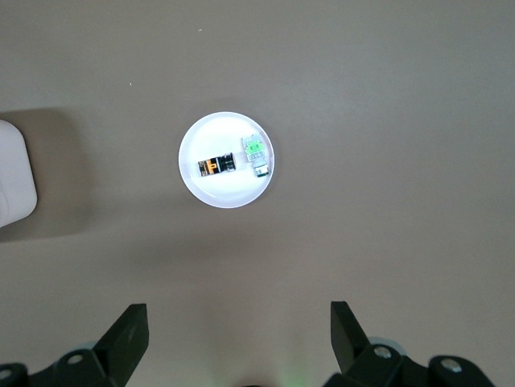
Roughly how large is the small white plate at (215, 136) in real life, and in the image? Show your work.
Actual span ≈ 18.3 cm
Edges: (226, 112), (226, 207)
Apparent span = 207 − 112 = 95 px
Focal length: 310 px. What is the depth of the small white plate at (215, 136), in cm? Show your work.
Distance = focal length × actual span / apparent span = 310 × 18.3 / 95 = 59.7 cm
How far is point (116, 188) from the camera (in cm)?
62.8
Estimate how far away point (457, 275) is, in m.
0.644
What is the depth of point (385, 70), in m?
0.582
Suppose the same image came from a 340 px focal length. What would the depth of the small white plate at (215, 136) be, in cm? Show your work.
Distance = focal length × actual span / apparent span = 340 × 18.3 / 95 = 65.5 cm
